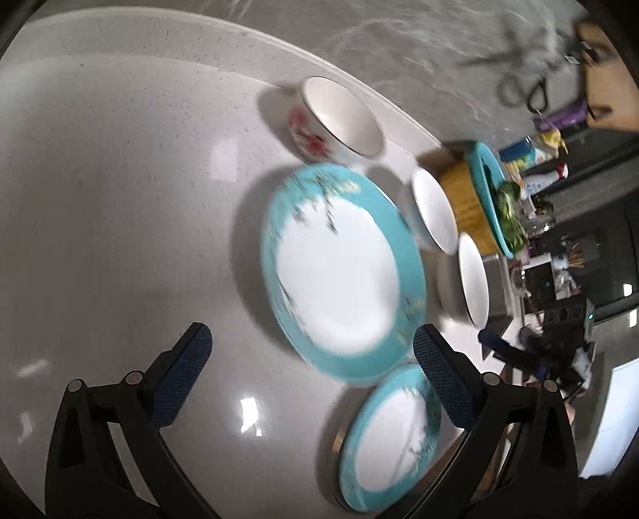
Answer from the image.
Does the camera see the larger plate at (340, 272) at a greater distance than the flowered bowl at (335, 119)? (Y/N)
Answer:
N
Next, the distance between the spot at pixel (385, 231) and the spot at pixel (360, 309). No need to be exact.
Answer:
roughly 11 cm
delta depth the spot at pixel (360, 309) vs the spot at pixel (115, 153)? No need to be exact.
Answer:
roughly 11 cm
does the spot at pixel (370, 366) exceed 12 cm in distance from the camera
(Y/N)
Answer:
Y
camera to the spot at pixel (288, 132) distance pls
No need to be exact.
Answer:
roughly 26 cm
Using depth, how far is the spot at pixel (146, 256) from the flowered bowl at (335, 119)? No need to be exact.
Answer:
roughly 31 cm
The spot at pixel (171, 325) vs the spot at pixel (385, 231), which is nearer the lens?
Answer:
the spot at pixel (171, 325)
